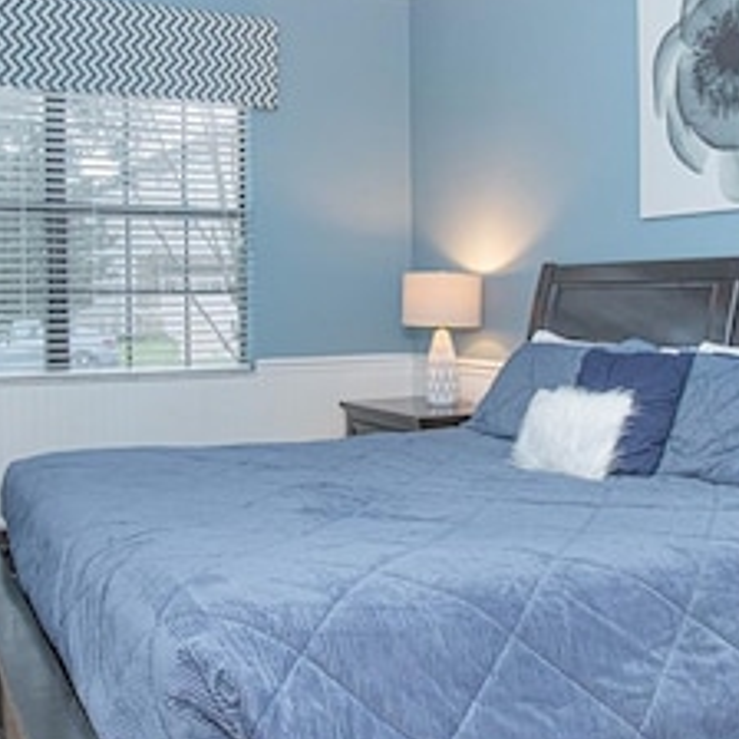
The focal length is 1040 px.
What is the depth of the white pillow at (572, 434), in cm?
288.5
